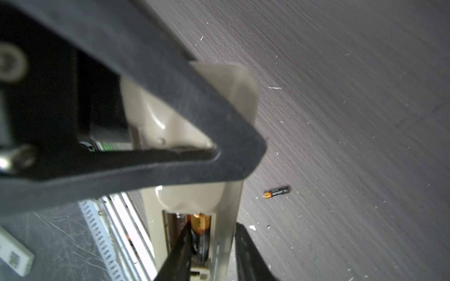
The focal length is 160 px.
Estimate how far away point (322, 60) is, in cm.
27.4
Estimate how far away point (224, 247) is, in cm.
8.7
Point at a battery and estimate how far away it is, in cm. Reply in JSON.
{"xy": [282, 190], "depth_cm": 26.9}
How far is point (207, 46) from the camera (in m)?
0.336
